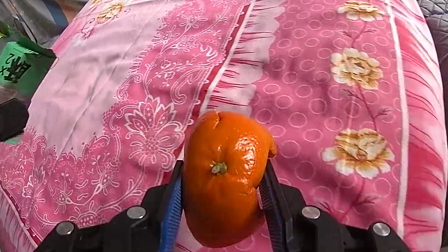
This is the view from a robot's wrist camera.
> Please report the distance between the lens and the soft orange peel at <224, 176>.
It's 3.7 inches away.
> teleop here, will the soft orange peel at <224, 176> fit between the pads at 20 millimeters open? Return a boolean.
false
